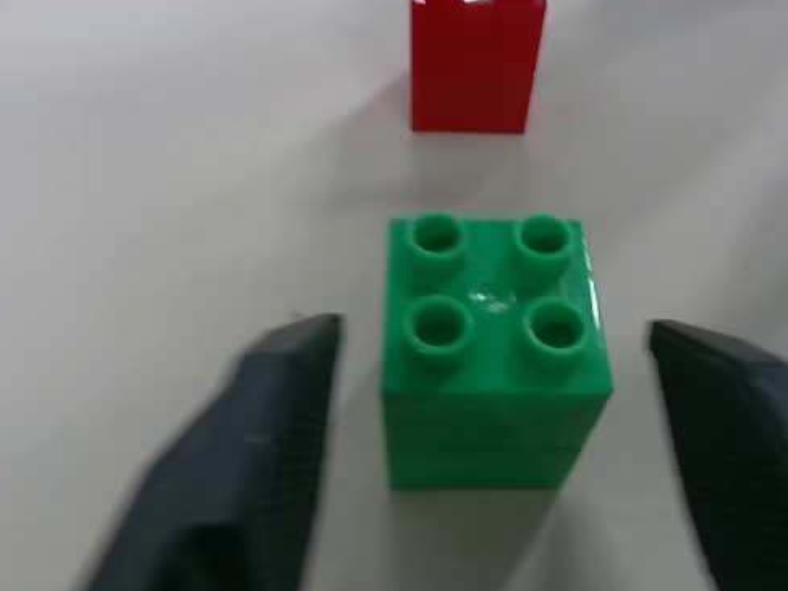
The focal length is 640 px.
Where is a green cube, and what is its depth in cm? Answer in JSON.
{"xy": [495, 347], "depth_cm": 9.1}
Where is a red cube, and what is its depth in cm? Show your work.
Location: (476, 29)
Edges: (412, 27), (541, 30)
Apparent size = sqrt((541 - 412)^2 + (30 - 27)^2) = 129 px
Actual size ≈ 3.2 cm
Distance from the camera = focal length * actual size / apparent size = 640 * 3.2 / 129 = 15.9 cm
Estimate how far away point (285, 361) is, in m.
0.082
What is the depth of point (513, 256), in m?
0.099
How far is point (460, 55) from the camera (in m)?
0.164
